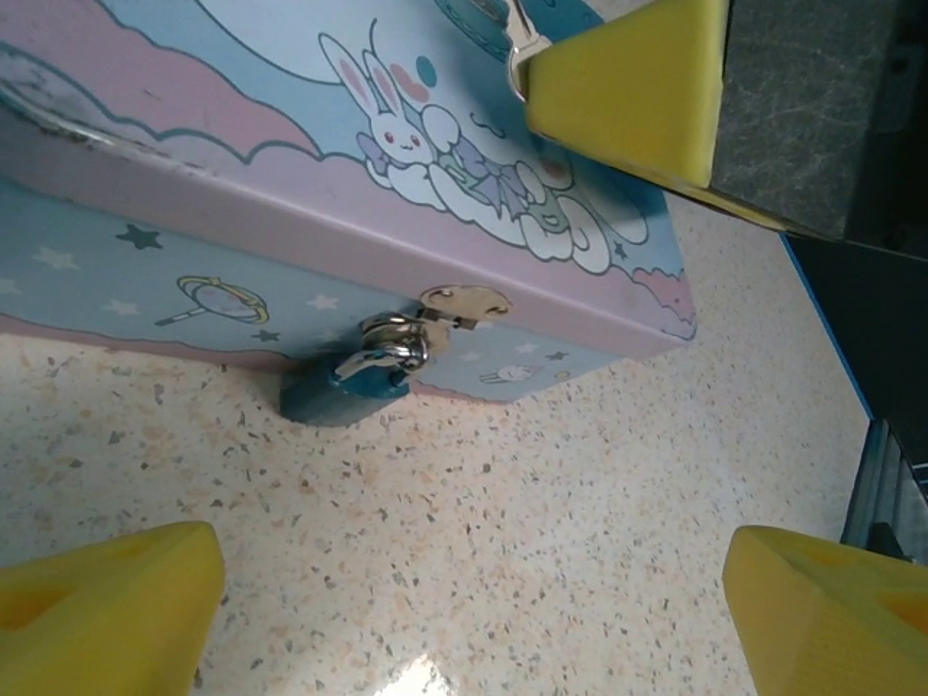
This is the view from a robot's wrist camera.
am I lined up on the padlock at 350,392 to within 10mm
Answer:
no
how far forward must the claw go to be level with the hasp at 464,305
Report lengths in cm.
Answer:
4.4cm
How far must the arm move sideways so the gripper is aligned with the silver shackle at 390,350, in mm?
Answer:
left by 19mm
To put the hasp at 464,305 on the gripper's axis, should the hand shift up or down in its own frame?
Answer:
up
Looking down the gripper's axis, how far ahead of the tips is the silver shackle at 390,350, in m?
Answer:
0.048m
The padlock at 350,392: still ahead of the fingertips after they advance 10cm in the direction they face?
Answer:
no
